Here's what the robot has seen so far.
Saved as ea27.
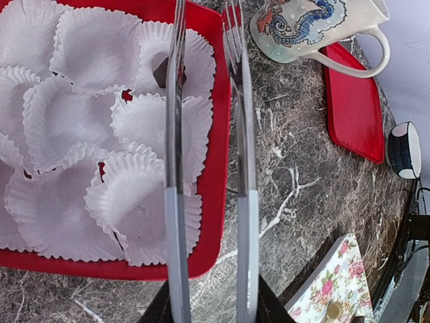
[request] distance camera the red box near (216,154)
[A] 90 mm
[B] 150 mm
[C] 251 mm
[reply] B
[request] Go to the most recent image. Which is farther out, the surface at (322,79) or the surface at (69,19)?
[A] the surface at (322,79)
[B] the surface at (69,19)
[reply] A
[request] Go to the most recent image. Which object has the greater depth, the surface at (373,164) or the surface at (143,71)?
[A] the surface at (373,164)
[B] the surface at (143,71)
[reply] A
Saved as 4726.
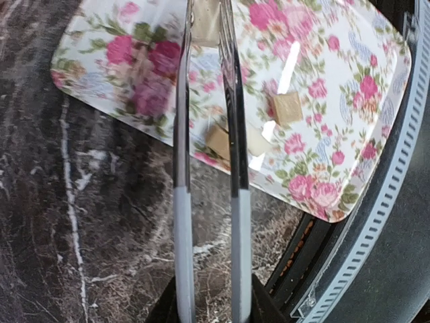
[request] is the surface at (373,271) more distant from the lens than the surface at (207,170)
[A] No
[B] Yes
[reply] B
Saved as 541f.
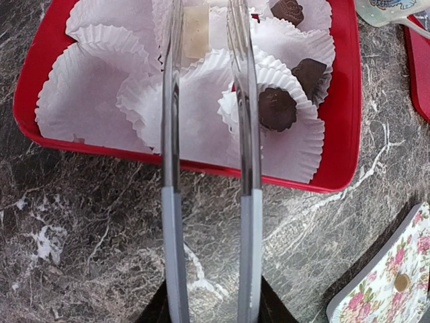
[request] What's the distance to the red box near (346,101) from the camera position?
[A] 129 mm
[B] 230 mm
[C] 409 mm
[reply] A
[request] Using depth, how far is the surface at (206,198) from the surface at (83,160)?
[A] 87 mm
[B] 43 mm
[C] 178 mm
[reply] A
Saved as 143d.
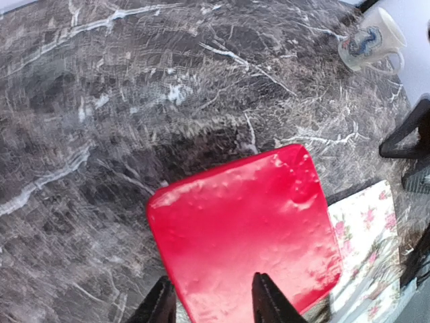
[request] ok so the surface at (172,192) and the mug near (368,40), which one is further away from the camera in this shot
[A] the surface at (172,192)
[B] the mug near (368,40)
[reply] B
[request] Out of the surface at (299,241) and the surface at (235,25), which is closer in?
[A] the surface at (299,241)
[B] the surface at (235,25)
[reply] A
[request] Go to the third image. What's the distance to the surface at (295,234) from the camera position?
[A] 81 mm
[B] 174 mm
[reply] B
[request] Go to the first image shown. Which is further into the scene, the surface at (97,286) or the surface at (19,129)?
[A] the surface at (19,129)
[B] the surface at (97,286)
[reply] B
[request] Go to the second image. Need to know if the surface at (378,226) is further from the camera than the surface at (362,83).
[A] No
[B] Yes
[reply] B
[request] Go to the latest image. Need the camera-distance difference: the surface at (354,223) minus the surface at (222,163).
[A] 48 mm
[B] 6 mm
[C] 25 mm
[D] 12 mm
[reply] A
